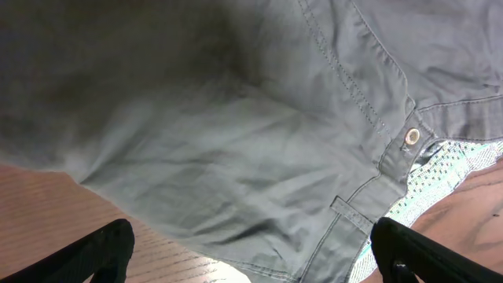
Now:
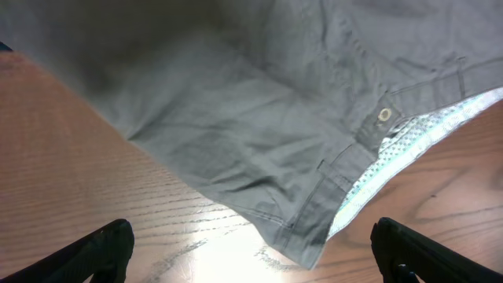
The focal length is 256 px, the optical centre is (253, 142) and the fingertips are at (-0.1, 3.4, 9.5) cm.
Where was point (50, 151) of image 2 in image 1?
[18, 221]
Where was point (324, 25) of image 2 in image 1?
[336, 26]
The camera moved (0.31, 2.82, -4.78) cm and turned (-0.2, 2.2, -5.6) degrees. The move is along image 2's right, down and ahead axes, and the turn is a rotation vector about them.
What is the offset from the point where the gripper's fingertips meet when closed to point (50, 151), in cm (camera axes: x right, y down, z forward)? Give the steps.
Match in image 1: (18, 221)
Lens distortion: small
Without the rotation = (18, 221) rotated by (0.2, -2.2, 5.6) degrees = (-7, 198)
Parallax in x = -7 - 50 = -57 px
Pixels from centre = -7 - 253 = -260 px
Depth = (focal length × move right - pixels from centre × move ahead) / parallax = (256 × 0.31 - (-260) × (-4.78)) / (-57) = (79.36 - 1242.8) / (-57) = -1163.44 / (-57) = 20.4 cm
Right of the camera ≈ -16.4 cm
Down from the camera ≈ 0.8 cm
Offset = (right, down, depth) - fingertips = (-16.4, 0.8, 20.4) - (-0.1, 3.4, 9.5) = (-16.3, -2.6, 10.9) cm
If I closed now, would that point be between the fingertips? no
